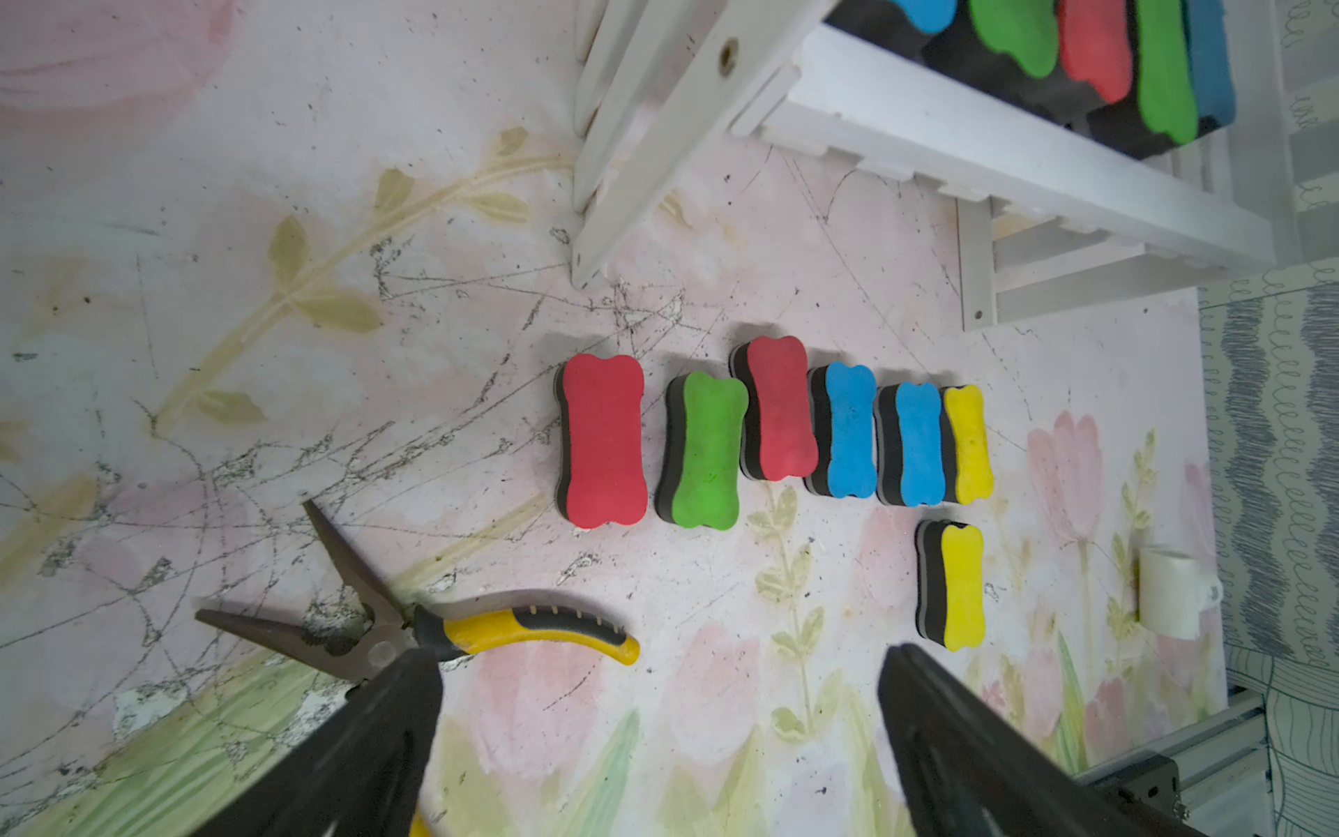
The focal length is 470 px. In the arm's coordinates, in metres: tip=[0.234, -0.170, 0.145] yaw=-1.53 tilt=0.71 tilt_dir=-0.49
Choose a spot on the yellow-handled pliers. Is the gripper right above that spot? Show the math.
Yellow-handled pliers: at (351, 660)
Spot straight below the gripper: (545, 562)
Offset right in the image ≈ -0.072 m
Offset up in the image ≈ -0.026 m
Image right, in the arm's axes = (cos(yaw), sin(yaw)) = (cos(-1.53), sin(-1.53)) = (0.041, -0.999)
Image up, in the arm's axes = (-sin(yaw), cos(yaw)) = (0.999, 0.041)
Move = offset right × image right + offset up × image up = -0.072 × (0.041, -0.999) + (-0.026) × (0.999, 0.041) = (-0.029, 0.071) m
New position = tip + move = (0.234, -0.170) + (-0.029, 0.071) = (0.205, -0.099) m
Length of the move = √((-0.029)² + 0.071²) = 0.077 m
Lined up (within 0.02 m)? 0.077 ≥ 0.02, so no
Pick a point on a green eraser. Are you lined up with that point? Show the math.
Green eraser: at (704, 402)
Spot straight below the gripper: (545, 562)
Offset right in the image ≈ 0.071 m
Offset up in the image ≈ 0.069 m
Image right, in the arm's axes = (cos(yaw), sin(yaw)) = (cos(-1.53), sin(-1.53)) = (0.041, -0.999)
Image up, in the arm's axes = (-sin(yaw), cos(yaw)) = (0.999, 0.041)
Move = offset right × image right + offset up × image up = 0.071 × (0.041, -0.999) + 0.069 × (0.999, 0.041) = (0.072, -0.068) m
New position = tip + move = (0.234, -0.170) + (0.072, -0.068) = (0.306, -0.238) m
Length of the move = √(0.072² + (-0.068)²) = 0.099 m
Lined up (within 0.02 m)? 0.099 ≥ 0.02, so no
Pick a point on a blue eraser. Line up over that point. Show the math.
Blue eraser: at (909, 405)
Spot straight below the gripper: (545, 562)
Offset right in the image ≈ 0.214 m
Offset up in the image ≈ 0.074 m
Image right, in the arm's axes = (cos(yaw), sin(yaw)) = (cos(-1.53), sin(-1.53)) = (0.041, -0.999)
Image up, in the arm's axes = (-sin(yaw), cos(yaw)) = (0.999, 0.041)
Move = offset right × image right + offset up × image up = 0.214 × (0.041, -0.999) + 0.074 × (0.999, 0.041) = (0.083, -0.211) m
New position = tip + move = (0.234, -0.170) + (0.083, -0.211) = (0.317, -0.381) m
Length of the move = √(0.083² + (-0.211)²) = 0.227 m
Already lined up (within 0.02 m)? 0.227 ≥ 0.02, so no
